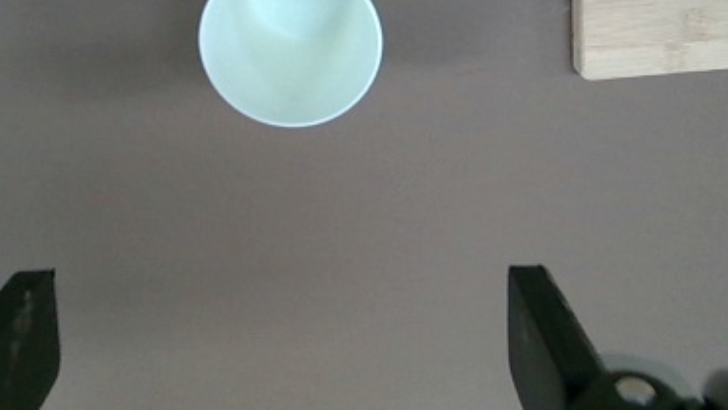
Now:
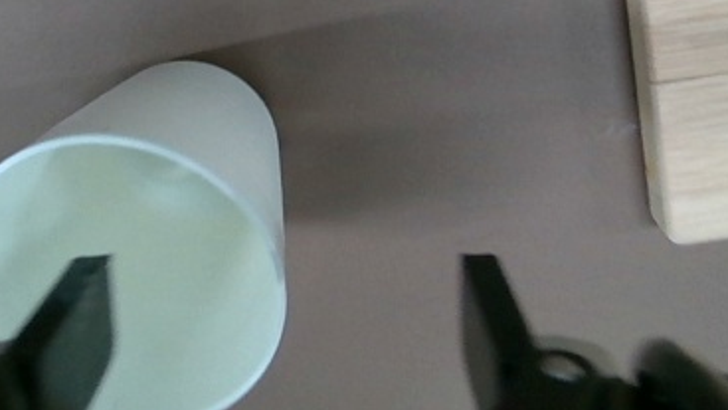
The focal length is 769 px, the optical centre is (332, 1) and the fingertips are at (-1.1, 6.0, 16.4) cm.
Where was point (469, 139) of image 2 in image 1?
[469, 7]
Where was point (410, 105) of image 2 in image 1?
out of view
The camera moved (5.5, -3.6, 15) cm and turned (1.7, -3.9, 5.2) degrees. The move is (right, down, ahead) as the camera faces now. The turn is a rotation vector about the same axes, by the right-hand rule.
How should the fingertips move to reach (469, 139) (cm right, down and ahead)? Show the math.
Match in image 1: (469, 7)
Lens distortion: small
Without the rotation = (469, 7) rotated by (-1.7, 3.9, -5.2) degrees = (525, 15)
Parallax in y = 15 - 139 = -124 px
Pixels from centre = 15 - 1 = 14 px
Depth = (focal length * move down - pixels from centre * move ahead) / parallax = (769 * (-3.6) - 14 * 15) / (-124) = (-2768.4 - 210) / (-124) = -2978.4 / (-124) = 24.0 cm
Right of the camera = (x - centre x) * depth / focal length = (469 - 332) * 24.0 / 769 = 4.3 cm
Down from the camera = (y - centre y) * depth / focal length = (139 - 1) * 24.0 / 769 = 4.3 cm
Offset = (right, down, depth) - fingertips = (4.3, 4.3, 24.0) - (-1.1, 6.0, 16.4) = (5.4, -1.7, 7.6) cm
Would the fingertips close on that exact spot? no
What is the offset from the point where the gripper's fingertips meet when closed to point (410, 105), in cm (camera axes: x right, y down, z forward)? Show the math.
Match in image 1: out of view, so can't triangulate
Estimated depth ≈ 24.3 cm
Right of the camera = (x - centre x) * depth / focal length = (410 - 332) * 24.3 / 769 = 2.5 cm
Down from the camera = (y - centre y) * depth / focal length = (105 - 1) * 24.3 / 769 = 3.3 cm
Offset = (right, down, depth) - fingertips = (2.5, 3.3, 24.3) - (-1.1, 6.0, 16.4) = (3.6, -2.7, 7.9) cm
Would the fingertips close on that exact spot? no
